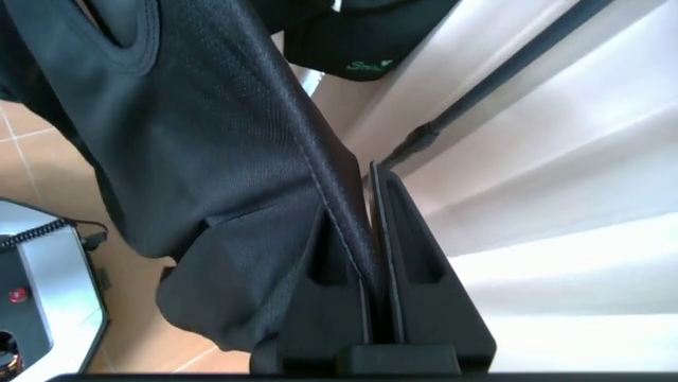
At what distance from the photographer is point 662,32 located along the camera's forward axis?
0.400 metres

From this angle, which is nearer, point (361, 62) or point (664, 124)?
point (664, 124)

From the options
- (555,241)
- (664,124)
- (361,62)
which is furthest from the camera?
(361,62)

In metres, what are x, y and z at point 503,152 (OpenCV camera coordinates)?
(0.320, -0.073, 0.645)

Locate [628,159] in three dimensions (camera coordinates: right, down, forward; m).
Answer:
(0.427, -0.045, 0.488)

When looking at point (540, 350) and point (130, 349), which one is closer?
point (540, 350)

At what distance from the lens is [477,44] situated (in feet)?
1.983

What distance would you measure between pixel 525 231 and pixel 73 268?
0.954m

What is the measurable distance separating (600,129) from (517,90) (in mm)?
139

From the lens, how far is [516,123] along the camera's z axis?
1.888ft

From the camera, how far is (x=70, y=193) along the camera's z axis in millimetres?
1000

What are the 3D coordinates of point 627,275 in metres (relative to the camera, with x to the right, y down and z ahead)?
(0.453, 0.131, 0.520)

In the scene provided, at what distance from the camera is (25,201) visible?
950 mm

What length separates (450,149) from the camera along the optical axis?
0.682 m

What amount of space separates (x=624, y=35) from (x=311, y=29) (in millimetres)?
471

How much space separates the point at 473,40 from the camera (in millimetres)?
602

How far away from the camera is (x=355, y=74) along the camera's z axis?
0.748m

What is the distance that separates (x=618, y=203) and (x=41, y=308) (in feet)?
3.549

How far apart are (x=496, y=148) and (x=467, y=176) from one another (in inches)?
4.52

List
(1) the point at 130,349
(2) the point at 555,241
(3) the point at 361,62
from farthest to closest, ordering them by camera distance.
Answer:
(1) the point at 130,349 > (3) the point at 361,62 > (2) the point at 555,241

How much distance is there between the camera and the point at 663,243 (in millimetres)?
468

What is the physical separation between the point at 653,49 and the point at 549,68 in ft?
0.369
